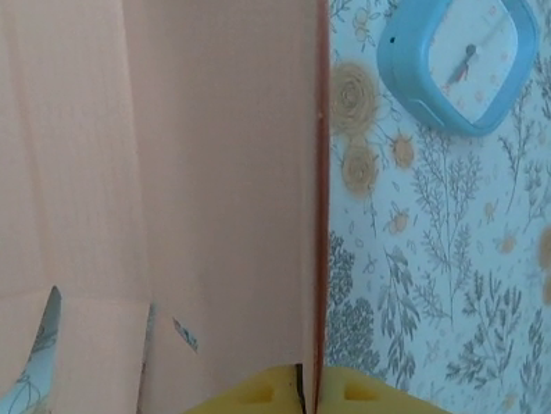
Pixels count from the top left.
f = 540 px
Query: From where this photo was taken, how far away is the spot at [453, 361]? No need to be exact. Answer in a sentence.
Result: The distance from the camera to the spot at [453, 361] is 0.40 meters.
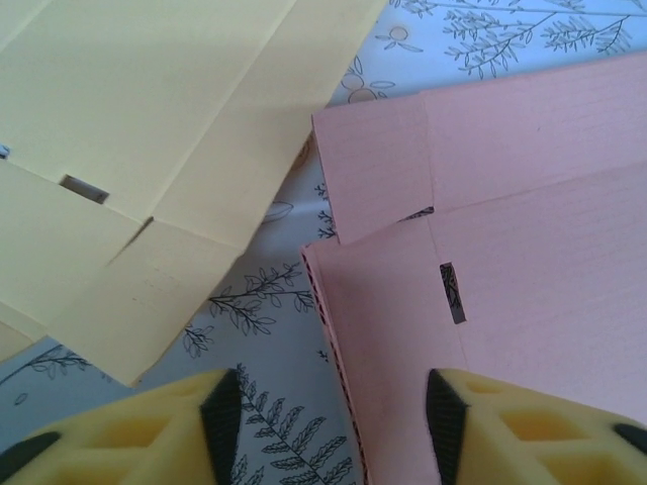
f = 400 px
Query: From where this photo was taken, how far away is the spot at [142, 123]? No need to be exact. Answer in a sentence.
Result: The distance from the camera to the spot at [142, 123] is 0.14 meters.
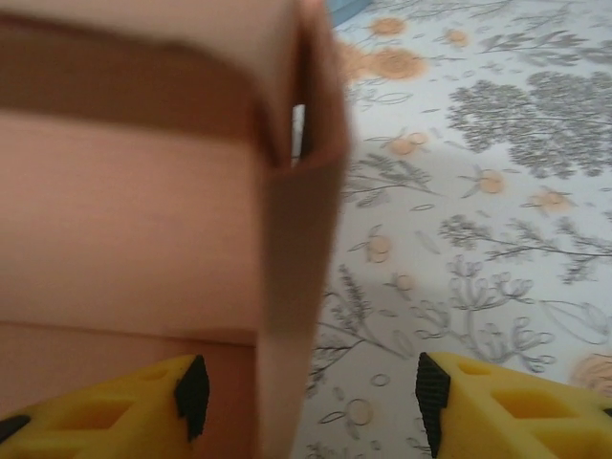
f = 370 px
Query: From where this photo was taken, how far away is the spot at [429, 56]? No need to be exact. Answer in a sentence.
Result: The distance from the camera to the spot at [429, 56] is 0.23 meters.
